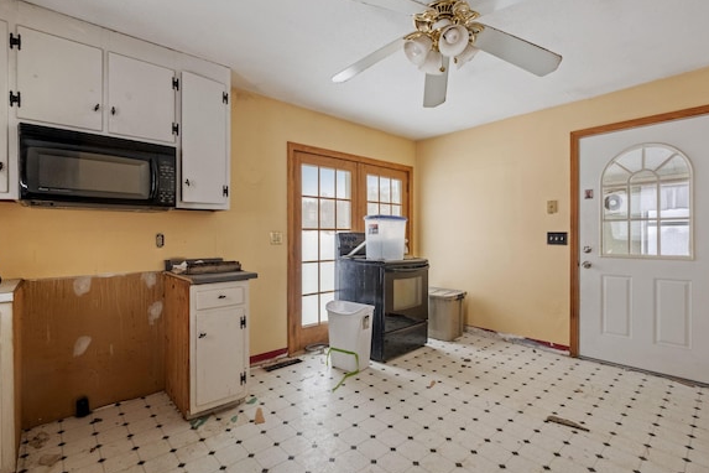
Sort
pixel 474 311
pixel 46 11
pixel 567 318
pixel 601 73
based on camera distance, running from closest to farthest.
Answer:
pixel 46 11 → pixel 601 73 → pixel 567 318 → pixel 474 311

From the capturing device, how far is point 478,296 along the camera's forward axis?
13.5 ft

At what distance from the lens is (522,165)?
3.75 metres

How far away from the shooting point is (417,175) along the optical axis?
186 inches

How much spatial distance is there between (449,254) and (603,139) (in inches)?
74.8

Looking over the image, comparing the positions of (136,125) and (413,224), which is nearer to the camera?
(136,125)

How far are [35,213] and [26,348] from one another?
82 cm

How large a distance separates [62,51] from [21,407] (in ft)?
6.84

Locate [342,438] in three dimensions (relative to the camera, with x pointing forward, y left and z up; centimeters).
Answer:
(204, 7, -116)

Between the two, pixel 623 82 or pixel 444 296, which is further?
pixel 444 296

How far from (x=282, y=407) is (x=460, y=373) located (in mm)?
1497

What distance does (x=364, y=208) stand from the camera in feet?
13.5

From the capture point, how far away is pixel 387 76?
280cm

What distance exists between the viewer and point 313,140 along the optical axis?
3586 mm

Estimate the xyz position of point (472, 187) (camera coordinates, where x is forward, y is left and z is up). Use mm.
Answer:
(4179, -1357, 566)

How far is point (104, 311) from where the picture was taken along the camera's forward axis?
2.37 meters

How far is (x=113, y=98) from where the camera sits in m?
2.15

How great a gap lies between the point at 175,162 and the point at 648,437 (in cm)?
333

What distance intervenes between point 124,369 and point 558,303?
373 cm

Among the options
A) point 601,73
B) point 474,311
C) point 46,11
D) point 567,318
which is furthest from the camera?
point 474,311

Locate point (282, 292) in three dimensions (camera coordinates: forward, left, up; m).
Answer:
(3.34, 0.68, -0.53)

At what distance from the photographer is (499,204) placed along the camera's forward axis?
155 inches

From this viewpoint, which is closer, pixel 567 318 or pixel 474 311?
pixel 567 318
